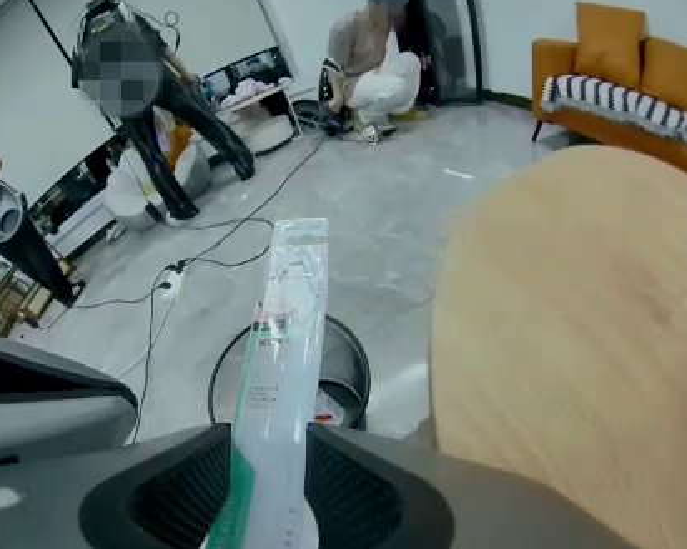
Question: In this picture, how far from the camera is the point located at column 278, row 383 in centimetres?
Answer: 10.8cm

Question: What is the direct line distance between the point located at column 278, row 383 and the spot at column 213, row 168 in centimetres?
Answer: 246.3cm

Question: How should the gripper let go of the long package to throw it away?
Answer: Lower it into the bin, then open the jaws.

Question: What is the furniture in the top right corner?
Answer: An orange-brown sofa

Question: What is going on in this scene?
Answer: A gripper holds a long, slim package above a round bin, beside a light wooden surface. Behind it is a room with a shiny grey floor, trailing cables and some equipment on dark legs. A person in light trousers is crouching near the back wall.

